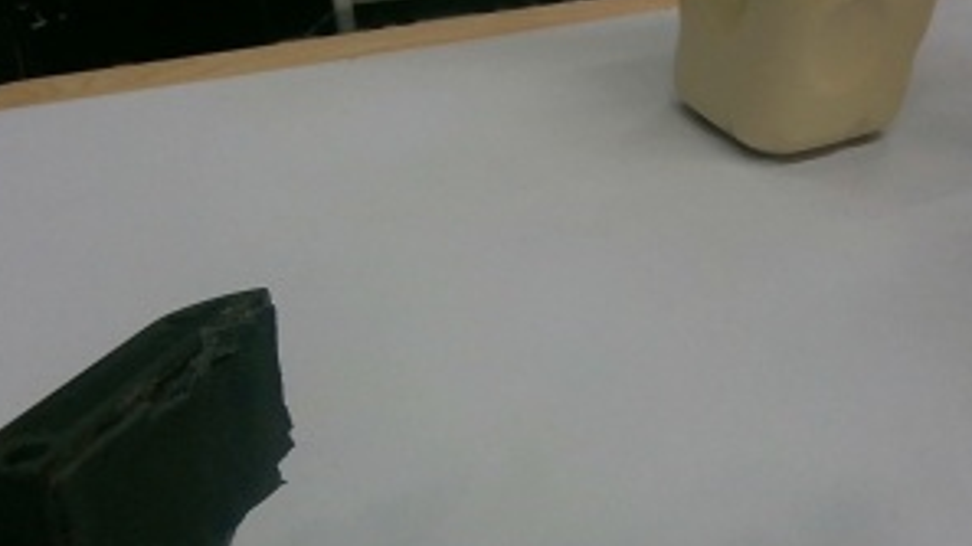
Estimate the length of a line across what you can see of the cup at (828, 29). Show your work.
Physical span ≈ 9.7 cm
Endpoints: (682, 29), (927, 29)
Span in pixels = 927 - 682 = 245 px
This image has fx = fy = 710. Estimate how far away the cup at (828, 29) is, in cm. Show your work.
Depth = focal length × physical span / span in pixels = 710 × 9.7 / 245 = 28.1 cm
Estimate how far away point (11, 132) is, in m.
0.321
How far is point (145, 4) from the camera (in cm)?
149.0
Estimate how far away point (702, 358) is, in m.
0.210
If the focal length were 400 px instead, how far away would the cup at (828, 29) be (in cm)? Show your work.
Depth = focal length × physical span / span in pixels = 400 × 9.7 / 245 = 15.8 cm
